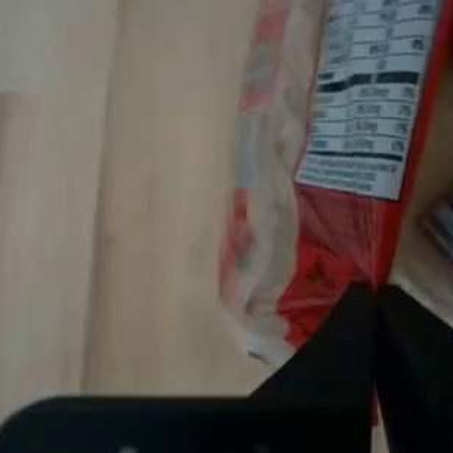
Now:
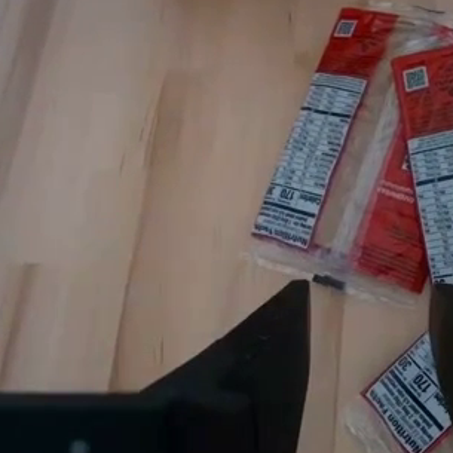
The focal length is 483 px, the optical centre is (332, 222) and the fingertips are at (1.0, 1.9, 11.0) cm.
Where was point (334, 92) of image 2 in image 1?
out of view
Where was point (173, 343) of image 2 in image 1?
[165, 177]
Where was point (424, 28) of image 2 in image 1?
out of view
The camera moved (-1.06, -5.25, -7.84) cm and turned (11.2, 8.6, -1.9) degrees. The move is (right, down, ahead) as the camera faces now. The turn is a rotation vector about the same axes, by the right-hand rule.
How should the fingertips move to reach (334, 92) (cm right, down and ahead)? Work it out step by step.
Match in image 1: out of view, so can't triangulate
Estimated depth ≈ 28.9 cm
Right of the camera = (x − centre x) × depth / focal length = (334 − 332) × 28.9 / 483 = 0.1 cm
Down from the camera = (y − centre y) × depth / focal length = (92 − 222) × 28.9 / 483 = -7.8 cm
From the fingertips = (right, down, depth) − fingertips = (0.1, -7.8, 28.9) − (1.0, 1.9, 11.0) = (-0.9, -9.7, 17.9) cm
Between the fingers? no
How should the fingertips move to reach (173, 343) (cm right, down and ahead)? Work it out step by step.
Match in image 1: (165, 177)
Lens distortion: small
Without the rotation = (165, 177) rotated by (-11.2, -8.6, 1.9) degrees = (79, 265)
Disparity in x = 79 − 173 = -94 px
Pixels from centre = 79 − 332 = -253 px
Depth = (focal length × move right − pixels from centre × move ahead) / disparity = (483 × (-1.06) − (-253) × (-7.84)) / (-94) = (-511.98 − 1983.52) / (-94) = -2495.5 / (-94) = 26.5 cm
Right of the camera = (x − centre x) × depth / focal length = (173 − 332) × 26.5 / 483 = -8.7 cm
Down from the camera = (y − centre y) × depth / focal length = (343 − 222) × 26.5 / 483 = 6.6 cm
From the fingertips = (right, down, depth) − fingertips = (-8.7, 6.6, 26.5) − (1.0, 1.9, 11.0) = (-9.7, 4.7, 15.5) cm
Between the fingers? no
